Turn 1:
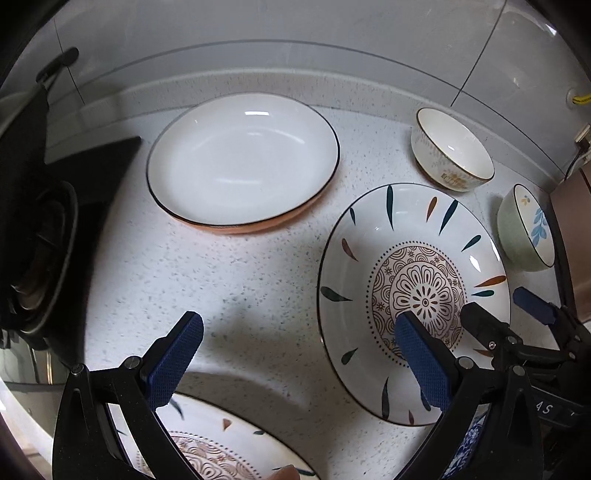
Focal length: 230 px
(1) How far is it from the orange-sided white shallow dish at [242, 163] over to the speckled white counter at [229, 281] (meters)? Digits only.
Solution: 0.117
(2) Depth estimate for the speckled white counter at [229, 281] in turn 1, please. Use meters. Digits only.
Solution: 0.165
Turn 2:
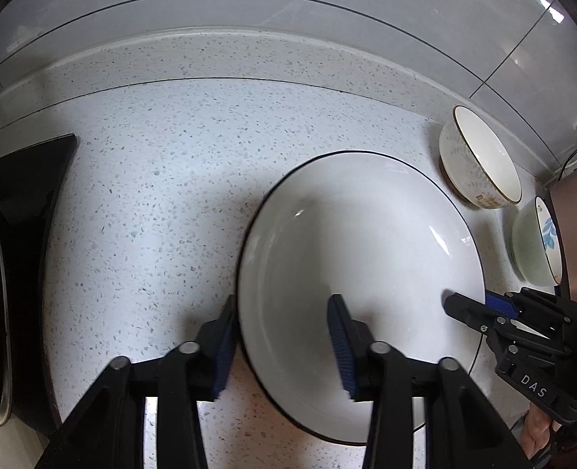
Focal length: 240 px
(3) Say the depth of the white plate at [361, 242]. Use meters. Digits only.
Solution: 0.154
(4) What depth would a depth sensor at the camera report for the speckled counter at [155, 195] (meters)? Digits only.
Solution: 0.144
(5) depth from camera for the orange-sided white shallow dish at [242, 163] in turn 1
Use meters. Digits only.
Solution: 0.208
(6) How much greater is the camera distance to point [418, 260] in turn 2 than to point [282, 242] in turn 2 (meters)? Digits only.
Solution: 0.023
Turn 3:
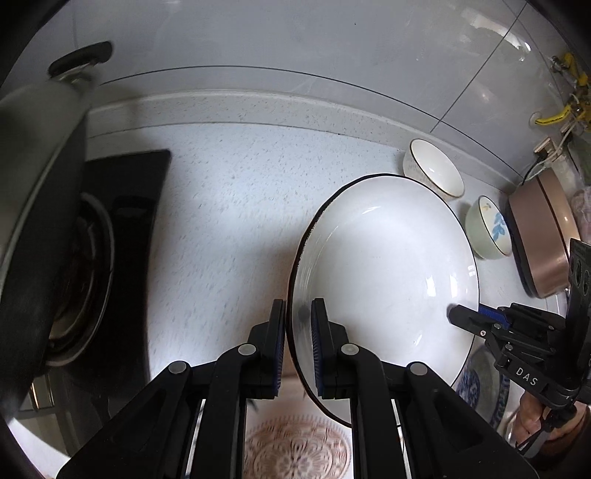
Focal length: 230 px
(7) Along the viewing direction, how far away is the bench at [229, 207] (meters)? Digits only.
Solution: 0.233
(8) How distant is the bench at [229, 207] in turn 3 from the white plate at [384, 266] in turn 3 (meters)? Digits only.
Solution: 0.166
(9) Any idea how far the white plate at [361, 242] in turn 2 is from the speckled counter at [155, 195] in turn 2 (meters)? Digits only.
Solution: 0.140
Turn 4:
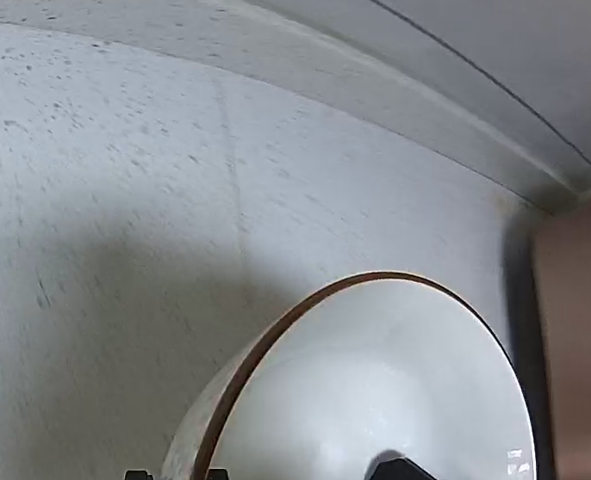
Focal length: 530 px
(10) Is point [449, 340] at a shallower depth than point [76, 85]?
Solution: yes
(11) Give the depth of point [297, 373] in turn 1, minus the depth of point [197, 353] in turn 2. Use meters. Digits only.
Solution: 0.073
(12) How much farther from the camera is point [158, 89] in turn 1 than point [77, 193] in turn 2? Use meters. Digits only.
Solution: 0.095
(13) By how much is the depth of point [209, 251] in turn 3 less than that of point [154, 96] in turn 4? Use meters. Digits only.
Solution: 0.075
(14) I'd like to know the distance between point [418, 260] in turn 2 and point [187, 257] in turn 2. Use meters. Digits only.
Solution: 0.157
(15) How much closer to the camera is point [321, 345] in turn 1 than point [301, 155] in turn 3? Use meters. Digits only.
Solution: 0.135
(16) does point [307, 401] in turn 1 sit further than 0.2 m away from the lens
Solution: no
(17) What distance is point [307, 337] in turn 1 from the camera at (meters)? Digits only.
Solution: 0.156
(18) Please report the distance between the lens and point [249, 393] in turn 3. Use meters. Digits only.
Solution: 0.067
